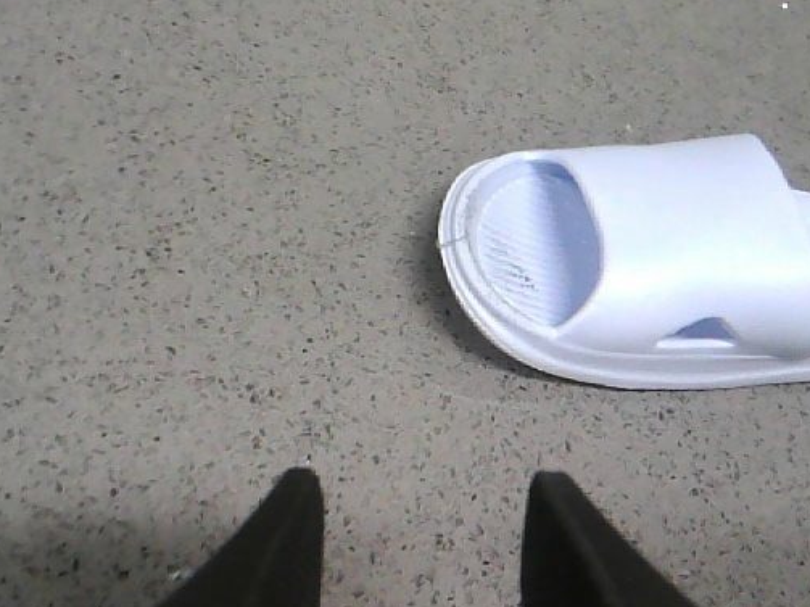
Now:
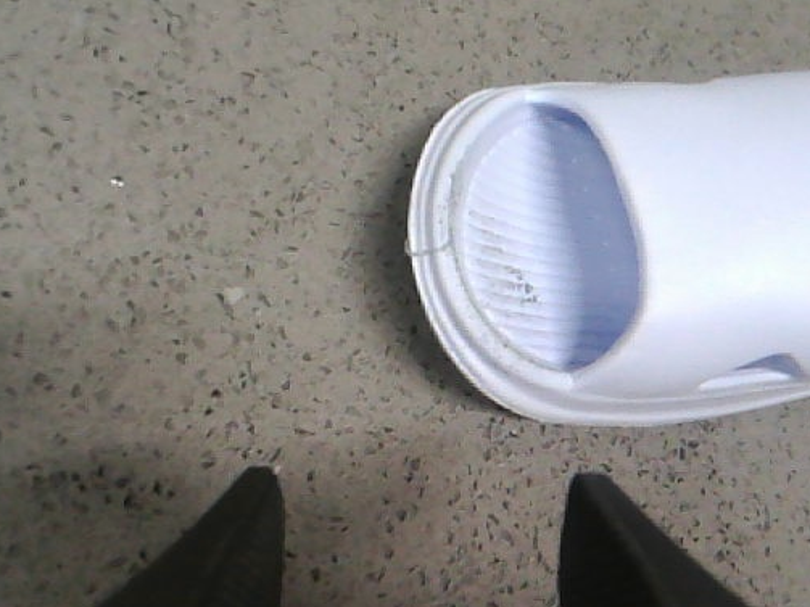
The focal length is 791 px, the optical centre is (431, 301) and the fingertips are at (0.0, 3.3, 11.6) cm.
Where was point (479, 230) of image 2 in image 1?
[490, 238]
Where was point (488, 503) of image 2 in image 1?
[503, 430]
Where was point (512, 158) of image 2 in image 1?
[517, 198]
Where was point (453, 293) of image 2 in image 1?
[467, 266]
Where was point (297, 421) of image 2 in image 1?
[363, 362]
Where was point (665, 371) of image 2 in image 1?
[622, 325]
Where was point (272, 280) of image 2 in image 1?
[348, 275]
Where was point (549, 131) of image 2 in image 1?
[545, 182]
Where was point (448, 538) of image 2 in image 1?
[472, 450]
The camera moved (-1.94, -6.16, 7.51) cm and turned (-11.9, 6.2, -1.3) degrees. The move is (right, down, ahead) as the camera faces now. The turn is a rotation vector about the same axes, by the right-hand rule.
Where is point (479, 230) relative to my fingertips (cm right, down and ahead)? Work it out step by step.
Match in image 1: (490, 238)
Lens distortion: small
With the camera's turn undone = (490, 238) rotated by (11.9, -6.2, 1.3) degrees = (408, 68)
Disparity in y = 68 - 230 = -162 px
Pixels from centre = 68 - 301 = -233 px
Depth = (focal length × move down - pixels from centre × move ahead) / disparity = (791 × (-6.16) - (-233) × 7.51) / (-162) = (-4872.56 - (-1749.83)) / (-162) = -3122.73 / (-162) = 19.3 cm
Right of the camera = (x - centre x) × depth / focal length = (479 - 431) × 19.3 / 791 = 1.2 cm
Down from the camera = (y - centre y) × depth / focal length = (230 - 301) × 19.3 / 791 = -1.7 cm
Offset = (right, down, depth) - fingertips = (1.2, -1.7, 19.3) - (0.0, 3.3, 11.6) = (1.2, -5.0, 7.7) cm
Is that point where the fingertips would close? no
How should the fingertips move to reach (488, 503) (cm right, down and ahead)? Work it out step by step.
Match in image 1: (503, 430)
Lens distortion: small
With the camera's turn undone = (503, 430) rotated by (11.9, -6.2, 1.3) degrees = (416, 265)
Disparity in y = 265 - 503 = -238 px
Pixels from centre = 265 - 301 = -36 px
Depth = (focal length × move down - pixels from centre × move ahead) / disparity = (791 × (-6.16) - (-36) × 7.51) / (-238) = (-4872.56 - (-270.36)) / (-238) = -4602.2 / (-238) = 19.3 cm
Right of the camera = (x - centre x) × depth / focal length = (488 - 431) × 19.3 / 791 = 1.4 cm
Down from the camera = (y - centre y) × depth / focal length = (503 - 301) × 19.3 / 791 = 4.9 cm
Offset = (right, down, depth) - fingertips = (1.4, 4.9, 19.3) - (0.0, 3.3, 11.6) = (1.4, 1.6, 7.7) cm
Is that point where the fingertips would close? no
